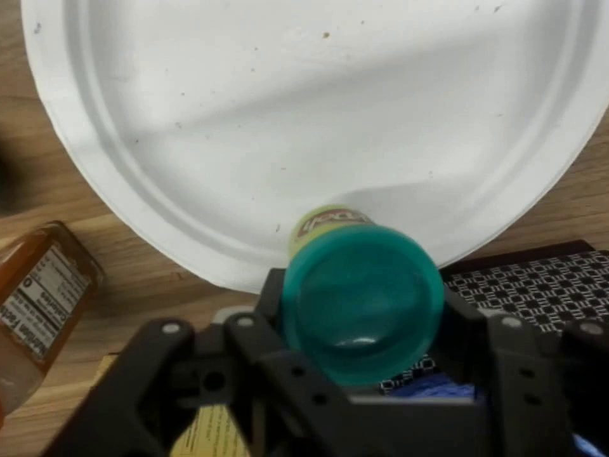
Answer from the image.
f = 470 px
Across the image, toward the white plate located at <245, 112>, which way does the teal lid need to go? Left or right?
left
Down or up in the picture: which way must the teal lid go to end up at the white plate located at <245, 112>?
up
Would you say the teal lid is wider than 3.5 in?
No.
